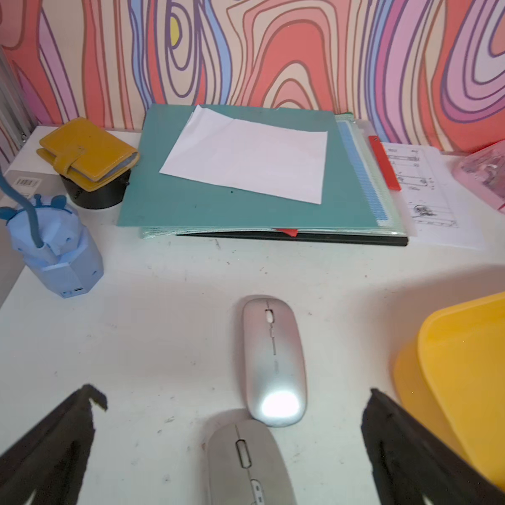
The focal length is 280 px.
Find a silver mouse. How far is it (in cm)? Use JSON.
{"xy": [274, 359], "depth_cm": 25.7}
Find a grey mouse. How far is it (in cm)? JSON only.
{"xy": [243, 463], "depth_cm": 20.7}
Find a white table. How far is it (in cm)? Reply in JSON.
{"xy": [170, 306], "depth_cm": 30.4}
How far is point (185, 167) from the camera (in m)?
0.380
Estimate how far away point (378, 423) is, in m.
0.085
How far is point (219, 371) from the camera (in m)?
0.271
